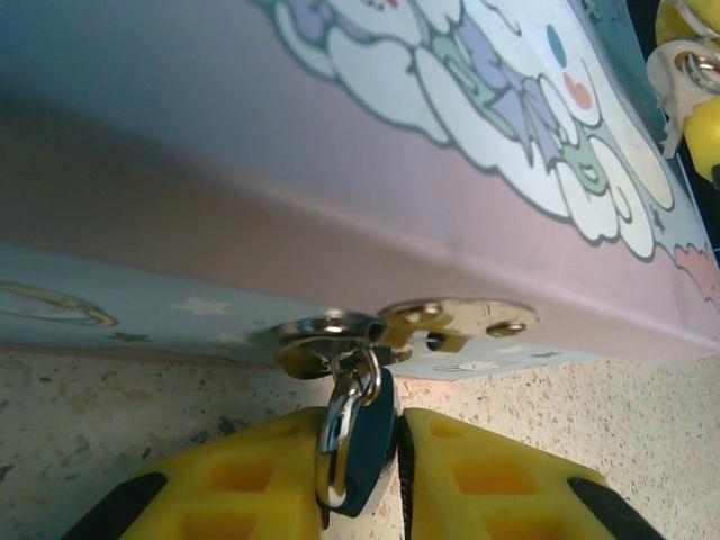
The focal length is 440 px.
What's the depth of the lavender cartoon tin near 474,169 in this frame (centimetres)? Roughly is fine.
About 4 cm.

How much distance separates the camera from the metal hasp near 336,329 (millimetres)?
About 55 mm.

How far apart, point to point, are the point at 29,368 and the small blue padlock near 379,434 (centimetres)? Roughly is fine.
About 6 cm.

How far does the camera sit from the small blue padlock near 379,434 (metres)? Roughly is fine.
About 0.07 m.

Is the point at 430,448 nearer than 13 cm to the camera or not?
Yes.

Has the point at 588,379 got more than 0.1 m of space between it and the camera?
Yes.

